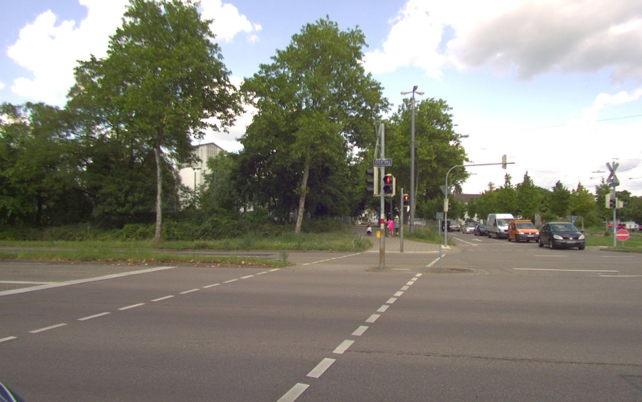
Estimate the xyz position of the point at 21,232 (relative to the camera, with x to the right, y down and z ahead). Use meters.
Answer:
(-20.75, 2.12, 27.02)

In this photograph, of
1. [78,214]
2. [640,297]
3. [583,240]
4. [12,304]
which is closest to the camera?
[12,304]

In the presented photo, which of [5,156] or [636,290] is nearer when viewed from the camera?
[636,290]

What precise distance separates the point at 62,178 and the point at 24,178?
4.17 m

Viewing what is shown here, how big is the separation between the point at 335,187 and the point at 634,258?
27.8 m

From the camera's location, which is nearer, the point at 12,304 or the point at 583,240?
the point at 12,304

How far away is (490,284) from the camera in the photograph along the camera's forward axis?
8815 mm

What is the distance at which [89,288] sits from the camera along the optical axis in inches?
328

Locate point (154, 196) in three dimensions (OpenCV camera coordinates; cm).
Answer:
(-1193, -32, 2798)

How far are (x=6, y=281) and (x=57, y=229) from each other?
22.1 metres

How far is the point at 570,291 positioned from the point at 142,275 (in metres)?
10.2

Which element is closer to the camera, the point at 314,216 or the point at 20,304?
the point at 20,304

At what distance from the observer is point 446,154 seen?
35.4m

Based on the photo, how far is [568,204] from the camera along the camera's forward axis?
5334cm

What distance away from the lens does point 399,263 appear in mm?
13937

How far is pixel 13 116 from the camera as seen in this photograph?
1117 inches

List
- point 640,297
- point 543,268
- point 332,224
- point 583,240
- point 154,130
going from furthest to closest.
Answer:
point 332,224
point 583,240
point 154,130
point 543,268
point 640,297

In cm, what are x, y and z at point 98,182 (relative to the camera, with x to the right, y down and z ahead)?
(-1492, -116, 2618)

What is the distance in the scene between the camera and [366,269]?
38.1ft

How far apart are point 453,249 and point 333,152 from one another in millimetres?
10001

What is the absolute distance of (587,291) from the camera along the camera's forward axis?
7.79m

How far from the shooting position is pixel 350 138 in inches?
1072

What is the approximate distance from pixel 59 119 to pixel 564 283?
28329 millimetres
